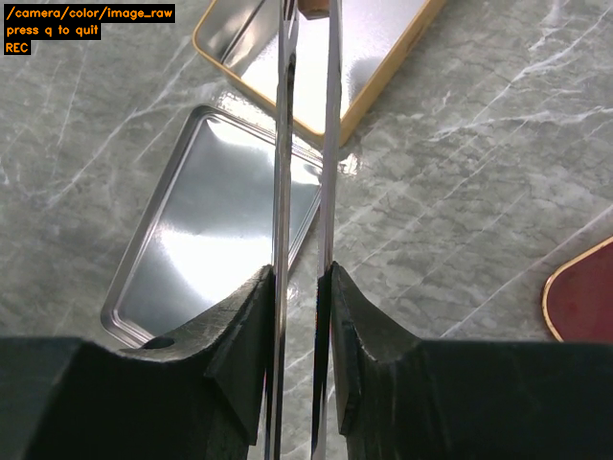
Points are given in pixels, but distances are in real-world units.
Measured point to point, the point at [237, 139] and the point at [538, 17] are 229 mm apart.
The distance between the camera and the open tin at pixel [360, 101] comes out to 235 mm.
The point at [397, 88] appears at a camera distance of 270 mm.
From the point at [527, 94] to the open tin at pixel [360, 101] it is 120 mm.
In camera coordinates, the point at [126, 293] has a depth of 304 mm.
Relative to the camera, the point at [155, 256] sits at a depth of 299 mm.
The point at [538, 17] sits 255 mm from the camera.
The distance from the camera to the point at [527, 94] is 256 mm.
